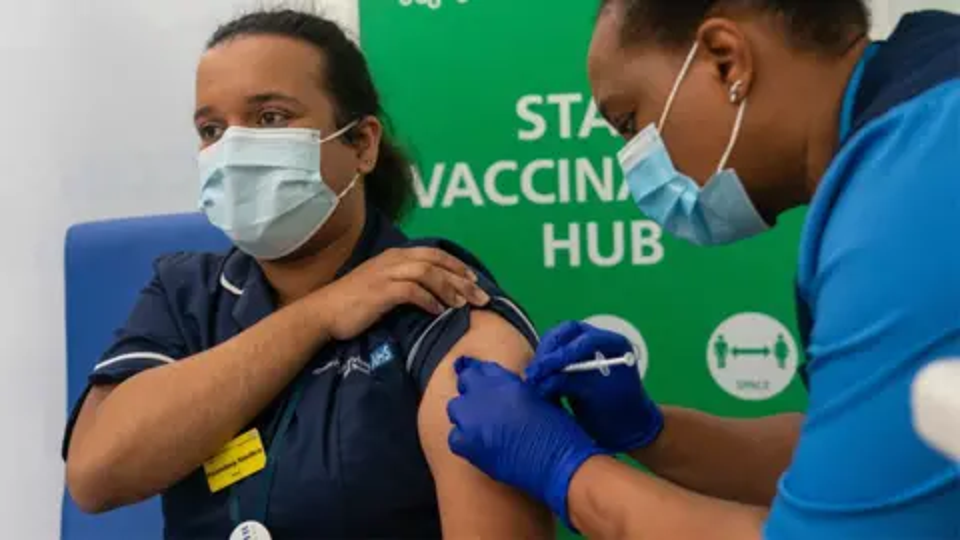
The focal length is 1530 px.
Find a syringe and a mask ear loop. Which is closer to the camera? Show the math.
Syringe: pixel (601, 365), depth ≈ 155.1 cm
Mask ear loop: pixel (677, 85), depth ≈ 140.6 cm
Depths: 140.6 < 155.1
Closer: mask ear loop
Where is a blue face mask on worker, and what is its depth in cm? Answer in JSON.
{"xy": [683, 193], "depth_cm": 147.2}
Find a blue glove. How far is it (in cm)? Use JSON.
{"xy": [517, 433], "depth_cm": 146.5}
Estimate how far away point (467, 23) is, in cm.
215.6
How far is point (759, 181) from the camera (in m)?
1.424
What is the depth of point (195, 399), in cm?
159.7
